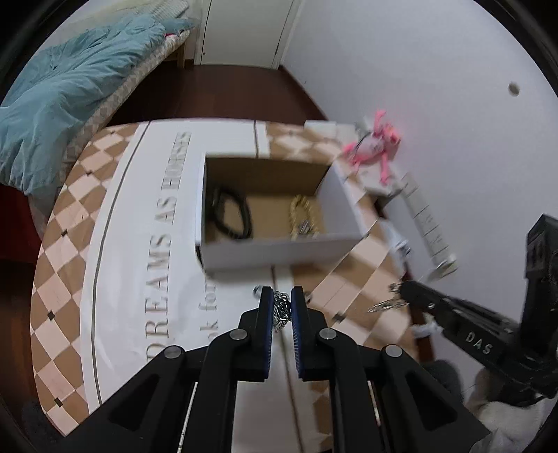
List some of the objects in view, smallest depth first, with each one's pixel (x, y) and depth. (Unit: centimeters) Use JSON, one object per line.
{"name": "black bracelet", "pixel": [217, 206], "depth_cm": 24.6}
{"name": "gold beaded bracelet", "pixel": [308, 227], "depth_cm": 29.4}
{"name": "white cardboard box", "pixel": [269, 186], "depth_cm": 29.8}
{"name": "white power strip", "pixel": [444, 261], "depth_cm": 56.9}
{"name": "pink plush toy", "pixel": [384, 140], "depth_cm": 75.4}

